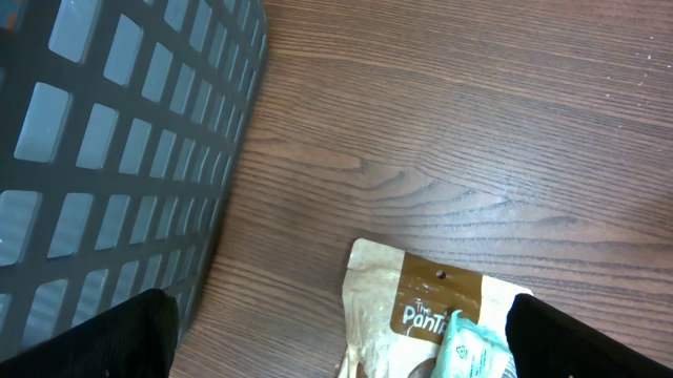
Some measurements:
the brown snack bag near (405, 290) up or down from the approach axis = down
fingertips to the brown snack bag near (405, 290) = 195 mm
